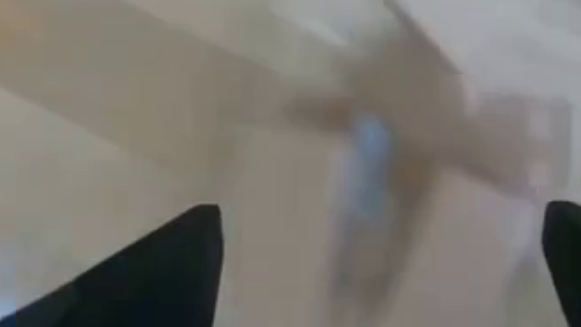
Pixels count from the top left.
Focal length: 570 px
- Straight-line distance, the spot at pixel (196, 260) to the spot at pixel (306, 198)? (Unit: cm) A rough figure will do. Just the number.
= 8
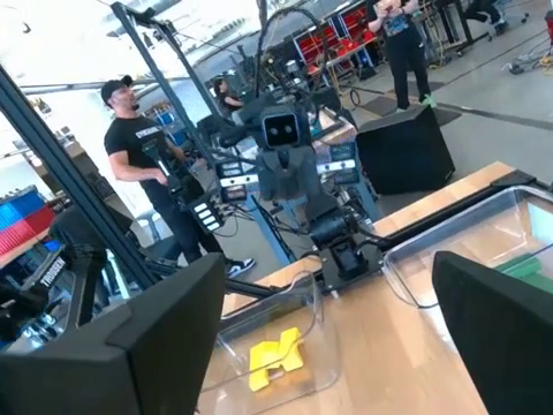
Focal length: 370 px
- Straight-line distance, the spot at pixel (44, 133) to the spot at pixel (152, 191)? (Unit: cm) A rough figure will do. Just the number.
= 144
